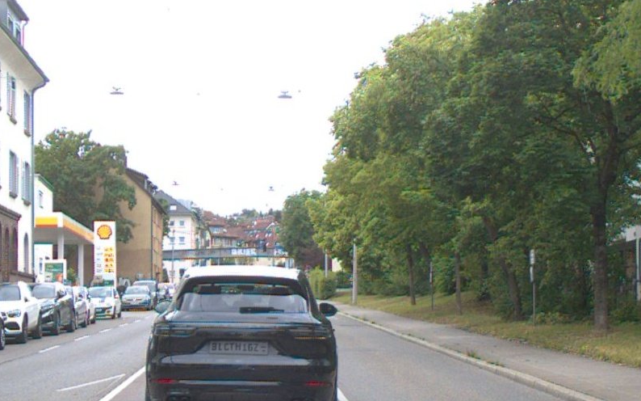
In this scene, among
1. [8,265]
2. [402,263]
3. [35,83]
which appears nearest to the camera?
[8,265]

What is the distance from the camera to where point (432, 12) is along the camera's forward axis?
183ft

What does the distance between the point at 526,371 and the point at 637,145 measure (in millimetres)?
10665

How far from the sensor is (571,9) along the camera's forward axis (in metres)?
27.6

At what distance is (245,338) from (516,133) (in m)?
20.5

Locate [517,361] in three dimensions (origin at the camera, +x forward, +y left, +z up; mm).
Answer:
(23613, -3561, -2787)

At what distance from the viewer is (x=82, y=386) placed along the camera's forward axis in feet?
62.2

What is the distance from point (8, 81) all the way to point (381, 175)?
649 inches

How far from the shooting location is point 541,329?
33286 millimetres

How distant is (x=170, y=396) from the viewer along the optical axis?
12312mm

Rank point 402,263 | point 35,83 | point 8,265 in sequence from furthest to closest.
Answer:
point 402,263, point 35,83, point 8,265

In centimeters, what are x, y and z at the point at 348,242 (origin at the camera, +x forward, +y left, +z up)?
(7852, -165, -238)

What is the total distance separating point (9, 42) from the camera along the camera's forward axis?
2081 inches

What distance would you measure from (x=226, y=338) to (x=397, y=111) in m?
27.4

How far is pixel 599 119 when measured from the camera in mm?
31916

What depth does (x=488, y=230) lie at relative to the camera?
4147 cm

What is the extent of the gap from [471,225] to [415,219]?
12.4m

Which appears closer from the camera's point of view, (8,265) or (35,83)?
(8,265)

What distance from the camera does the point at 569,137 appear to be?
1207 inches

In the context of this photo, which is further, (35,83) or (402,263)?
(402,263)

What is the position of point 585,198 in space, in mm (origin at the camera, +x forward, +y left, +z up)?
(28326, -5709, 28)

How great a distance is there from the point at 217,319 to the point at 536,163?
16835 millimetres
